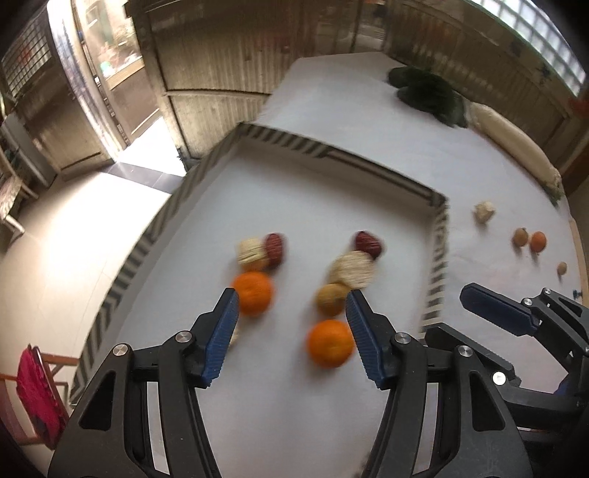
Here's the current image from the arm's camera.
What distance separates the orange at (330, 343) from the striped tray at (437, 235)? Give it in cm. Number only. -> 13.4
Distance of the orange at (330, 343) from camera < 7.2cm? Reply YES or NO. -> NO
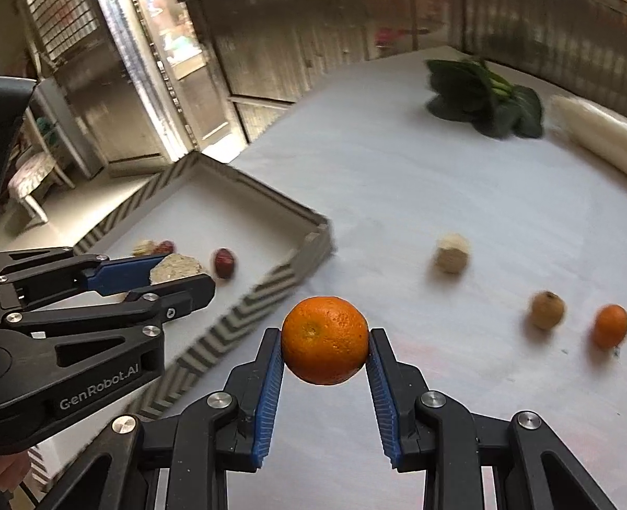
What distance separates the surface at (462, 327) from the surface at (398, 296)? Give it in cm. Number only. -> 5.2
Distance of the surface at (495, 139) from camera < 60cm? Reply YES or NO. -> YES
